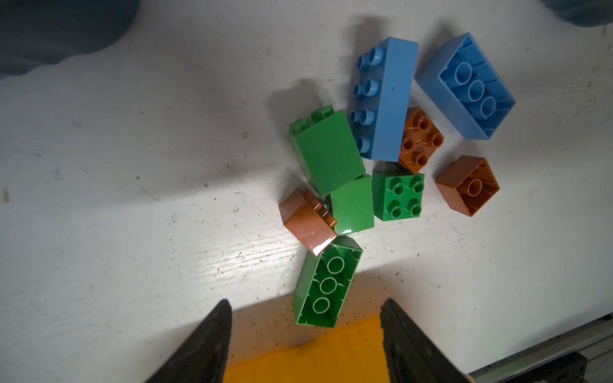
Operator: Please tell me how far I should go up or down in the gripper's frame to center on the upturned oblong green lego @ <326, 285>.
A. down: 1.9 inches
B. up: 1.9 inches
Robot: A
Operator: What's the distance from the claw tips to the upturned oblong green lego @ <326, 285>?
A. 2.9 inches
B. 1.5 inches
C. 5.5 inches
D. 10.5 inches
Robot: A
